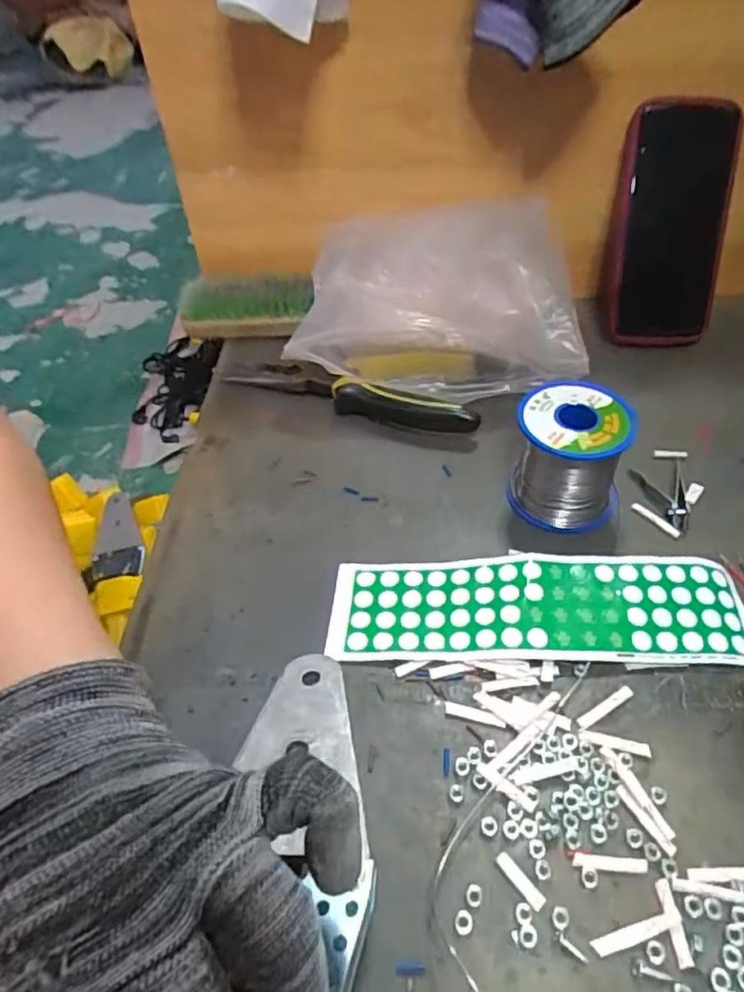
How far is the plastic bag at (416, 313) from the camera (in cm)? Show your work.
Edge pixels: (281, 353), (576, 311)
Real size ≈ 22.4 cm
Size in pixels = √((576 − 281)² + (353 − 311)²) = 298 px
Focal length ≈ 630 px
Depth = focal length × real size ÷ size in pixels = 630 × 22.4 ÷ 298 = 47.4 cm
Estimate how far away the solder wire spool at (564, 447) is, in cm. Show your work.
Edge pixels: (572, 381), (572, 533)
Real size ≈ 9.1 cm
Size in pixels = 533 − 381 = 152 px
Depth = focal length × real size ÷ size in pixels = 630 × 9.1 ÷ 152 = 37.7 cm
